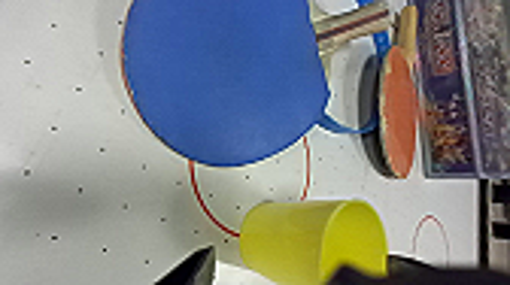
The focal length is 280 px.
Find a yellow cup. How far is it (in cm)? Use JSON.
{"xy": [314, 241], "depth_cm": 15.3}
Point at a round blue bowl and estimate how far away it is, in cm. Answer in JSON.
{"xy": [220, 77], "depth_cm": 19.5}
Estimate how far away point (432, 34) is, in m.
0.421
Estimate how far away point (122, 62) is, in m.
0.176
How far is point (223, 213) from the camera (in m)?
0.206
